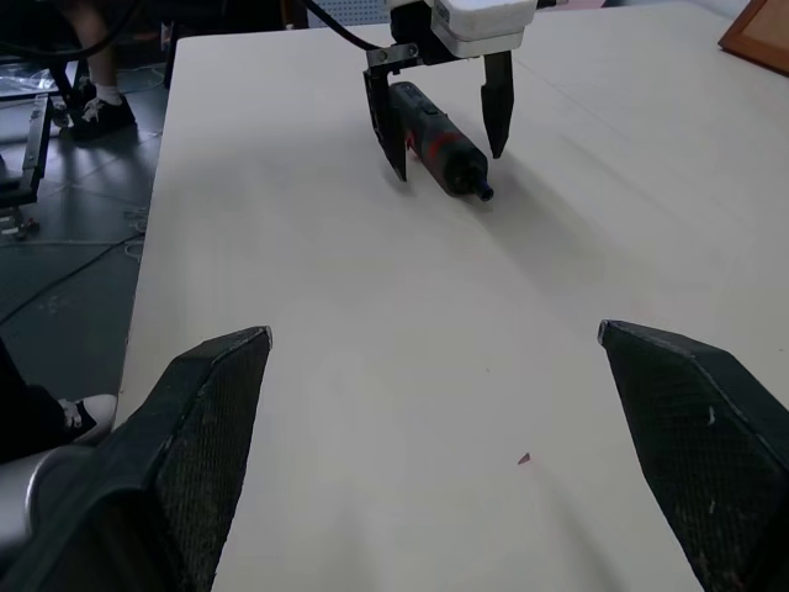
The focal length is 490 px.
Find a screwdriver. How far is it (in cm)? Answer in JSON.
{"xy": [440, 143], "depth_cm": 33.7}
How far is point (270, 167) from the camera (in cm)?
36.7
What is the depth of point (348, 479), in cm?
19.2
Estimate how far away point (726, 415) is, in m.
0.07
